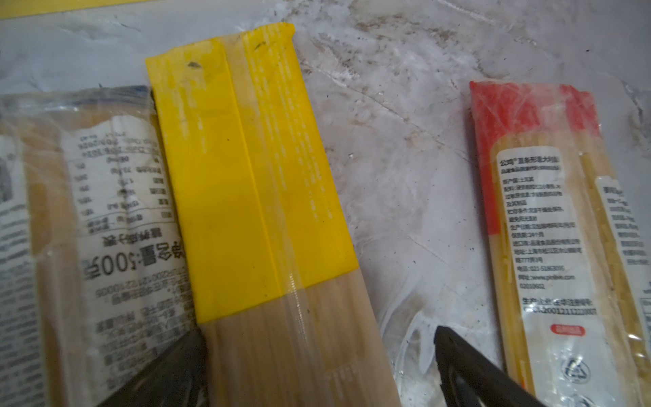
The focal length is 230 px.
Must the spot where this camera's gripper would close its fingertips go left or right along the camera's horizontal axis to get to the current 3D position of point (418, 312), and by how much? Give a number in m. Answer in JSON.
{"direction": "right", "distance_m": 0.059}

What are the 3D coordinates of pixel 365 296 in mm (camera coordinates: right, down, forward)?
(22, 38, 113)

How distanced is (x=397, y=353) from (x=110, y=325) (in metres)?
0.135

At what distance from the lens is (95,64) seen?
144mm

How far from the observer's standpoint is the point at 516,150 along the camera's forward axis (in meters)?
0.139

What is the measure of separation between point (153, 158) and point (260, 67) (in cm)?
7.2

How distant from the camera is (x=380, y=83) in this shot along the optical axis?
6.63 inches

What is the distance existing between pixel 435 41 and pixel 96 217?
9.68 inches

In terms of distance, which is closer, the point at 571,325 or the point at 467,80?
the point at 571,325

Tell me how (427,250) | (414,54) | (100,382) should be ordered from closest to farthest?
(100,382)
(427,250)
(414,54)

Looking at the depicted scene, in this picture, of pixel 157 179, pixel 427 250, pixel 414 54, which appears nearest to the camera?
pixel 157 179

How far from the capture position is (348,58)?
0.557ft

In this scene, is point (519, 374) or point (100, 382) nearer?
point (100, 382)

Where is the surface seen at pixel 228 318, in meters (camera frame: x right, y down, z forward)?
(-0.040, 0.042, 0.098)

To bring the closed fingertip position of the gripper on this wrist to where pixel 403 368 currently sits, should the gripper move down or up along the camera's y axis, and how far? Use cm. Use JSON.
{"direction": "down", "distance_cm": 2.9}

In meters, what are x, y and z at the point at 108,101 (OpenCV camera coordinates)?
(-0.105, -0.052, 0.112)

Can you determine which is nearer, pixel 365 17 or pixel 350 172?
pixel 350 172

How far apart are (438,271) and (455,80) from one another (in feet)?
0.457

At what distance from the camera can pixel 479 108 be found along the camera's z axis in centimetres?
15.4

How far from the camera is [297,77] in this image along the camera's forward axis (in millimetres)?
132

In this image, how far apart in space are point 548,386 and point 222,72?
0.747ft

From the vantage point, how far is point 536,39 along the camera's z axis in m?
0.201

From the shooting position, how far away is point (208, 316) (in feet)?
0.325

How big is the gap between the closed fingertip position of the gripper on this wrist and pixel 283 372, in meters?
0.018

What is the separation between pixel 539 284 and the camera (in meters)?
0.123

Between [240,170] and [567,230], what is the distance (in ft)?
0.589

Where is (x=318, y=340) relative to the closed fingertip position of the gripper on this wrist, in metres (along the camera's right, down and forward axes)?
(-0.001, 0.001, 0.006)
